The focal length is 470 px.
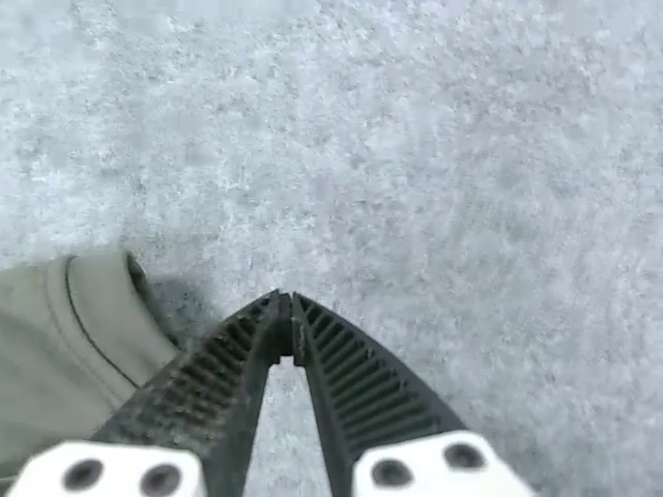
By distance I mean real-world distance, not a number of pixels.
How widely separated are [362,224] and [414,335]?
0.171ft

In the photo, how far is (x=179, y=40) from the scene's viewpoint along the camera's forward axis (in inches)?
8.37

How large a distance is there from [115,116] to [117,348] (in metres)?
0.10

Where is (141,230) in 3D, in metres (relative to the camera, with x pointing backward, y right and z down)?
(-0.198, -0.077, -0.005)

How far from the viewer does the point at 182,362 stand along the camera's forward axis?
10.0 centimetres

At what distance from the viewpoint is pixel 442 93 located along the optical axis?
21.8 cm

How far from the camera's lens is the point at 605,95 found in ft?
0.74

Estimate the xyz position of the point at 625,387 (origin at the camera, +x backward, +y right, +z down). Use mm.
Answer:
(-195, 124, 61)

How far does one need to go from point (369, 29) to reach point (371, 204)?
0.09 metres

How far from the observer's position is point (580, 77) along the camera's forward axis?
8.94 inches

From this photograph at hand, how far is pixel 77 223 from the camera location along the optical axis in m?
0.20

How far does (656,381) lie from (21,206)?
0.28 metres

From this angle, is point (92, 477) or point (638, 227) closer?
point (92, 477)

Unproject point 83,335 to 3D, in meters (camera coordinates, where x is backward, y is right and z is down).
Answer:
(-0.169, -0.087, 0.034)

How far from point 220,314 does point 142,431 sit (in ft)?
0.36

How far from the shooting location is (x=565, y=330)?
0.20m

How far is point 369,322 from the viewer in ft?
0.64

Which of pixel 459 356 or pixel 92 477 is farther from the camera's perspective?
pixel 459 356

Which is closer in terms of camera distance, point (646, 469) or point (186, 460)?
point (186, 460)

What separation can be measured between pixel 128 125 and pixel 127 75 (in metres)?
0.02

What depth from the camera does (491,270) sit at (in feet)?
0.67
